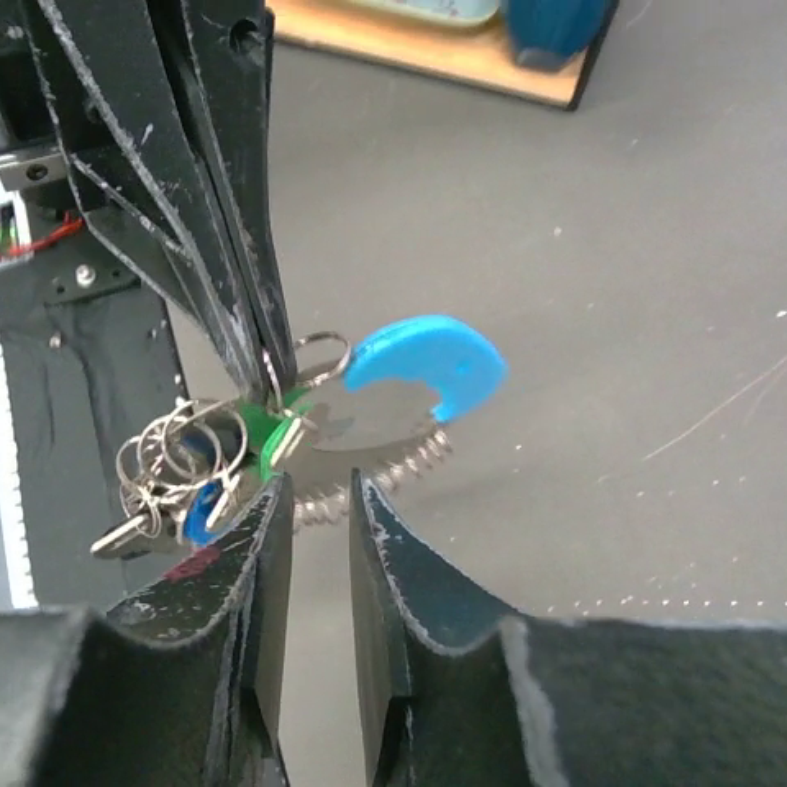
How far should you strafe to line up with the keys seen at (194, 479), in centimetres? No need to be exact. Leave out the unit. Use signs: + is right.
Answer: -4
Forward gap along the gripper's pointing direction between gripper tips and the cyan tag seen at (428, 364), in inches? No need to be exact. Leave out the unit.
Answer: 2
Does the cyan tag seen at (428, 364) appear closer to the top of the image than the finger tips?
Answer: yes
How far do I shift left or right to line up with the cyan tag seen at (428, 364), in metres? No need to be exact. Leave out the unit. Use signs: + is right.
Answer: +0.03
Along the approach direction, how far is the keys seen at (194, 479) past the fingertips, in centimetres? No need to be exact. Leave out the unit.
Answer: 2
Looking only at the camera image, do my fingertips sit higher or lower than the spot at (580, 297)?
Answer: lower
